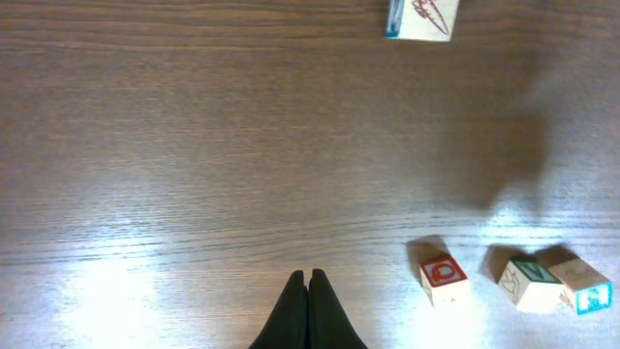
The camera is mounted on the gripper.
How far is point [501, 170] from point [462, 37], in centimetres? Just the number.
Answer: 10.8
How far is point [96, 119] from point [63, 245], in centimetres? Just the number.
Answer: 11.6
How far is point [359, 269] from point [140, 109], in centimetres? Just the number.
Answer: 21.5
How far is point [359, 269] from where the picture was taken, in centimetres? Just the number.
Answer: 27.8
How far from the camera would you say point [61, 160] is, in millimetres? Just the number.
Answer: 227
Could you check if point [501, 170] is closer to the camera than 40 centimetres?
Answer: Yes.
